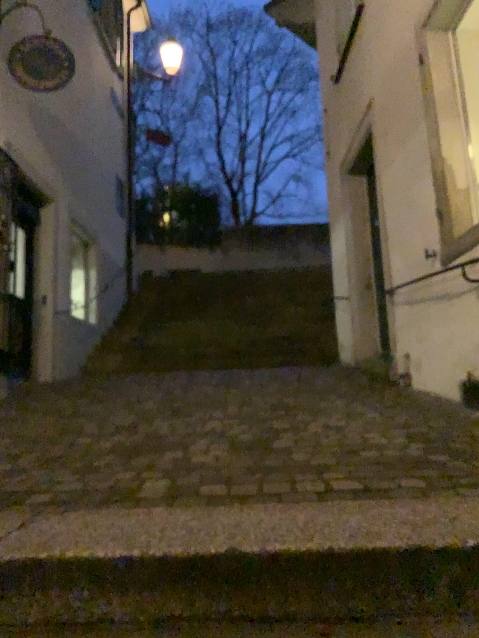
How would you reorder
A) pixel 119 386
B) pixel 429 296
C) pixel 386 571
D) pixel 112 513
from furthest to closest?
pixel 119 386
pixel 429 296
pixel 112 513
pixel 386 571

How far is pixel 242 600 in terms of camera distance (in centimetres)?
123

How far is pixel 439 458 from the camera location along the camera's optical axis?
1.96 metres

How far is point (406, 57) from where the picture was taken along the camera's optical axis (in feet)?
12.6

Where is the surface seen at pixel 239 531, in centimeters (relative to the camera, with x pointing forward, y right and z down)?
(134, 0, 55)

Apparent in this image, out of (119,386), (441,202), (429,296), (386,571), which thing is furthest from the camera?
(119,386)

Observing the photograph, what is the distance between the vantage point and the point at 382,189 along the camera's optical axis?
4574 mm

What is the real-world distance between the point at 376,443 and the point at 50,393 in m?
2.94

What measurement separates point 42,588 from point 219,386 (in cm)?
308

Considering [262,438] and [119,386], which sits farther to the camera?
[119,386]

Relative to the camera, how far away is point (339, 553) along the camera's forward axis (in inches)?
48.0

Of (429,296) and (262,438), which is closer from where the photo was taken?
(262,438)

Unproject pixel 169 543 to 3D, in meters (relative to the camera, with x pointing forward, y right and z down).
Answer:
(1.28, -0.16, 0.55)

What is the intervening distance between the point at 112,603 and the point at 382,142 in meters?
4.12

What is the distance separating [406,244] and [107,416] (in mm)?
2574

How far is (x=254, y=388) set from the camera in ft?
13.4

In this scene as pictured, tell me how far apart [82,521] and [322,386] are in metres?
2.85

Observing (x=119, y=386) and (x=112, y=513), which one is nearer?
(x=112, y=513)

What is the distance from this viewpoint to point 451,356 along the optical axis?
3.40m

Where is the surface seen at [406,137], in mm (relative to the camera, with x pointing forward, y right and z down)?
(4012, 1254, -1306)

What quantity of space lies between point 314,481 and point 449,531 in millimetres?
545

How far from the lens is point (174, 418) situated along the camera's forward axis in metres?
3.05

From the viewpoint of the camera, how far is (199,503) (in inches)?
62.0
